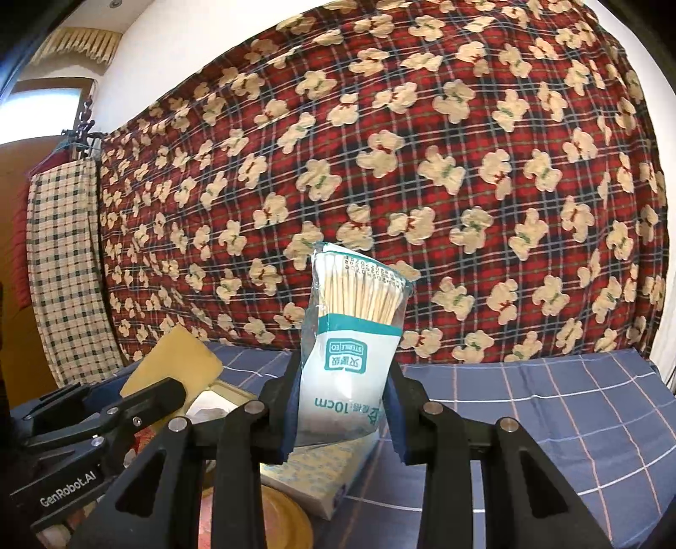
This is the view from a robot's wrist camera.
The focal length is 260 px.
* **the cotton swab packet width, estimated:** 4.1cm.
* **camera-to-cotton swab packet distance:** 10.4cm.
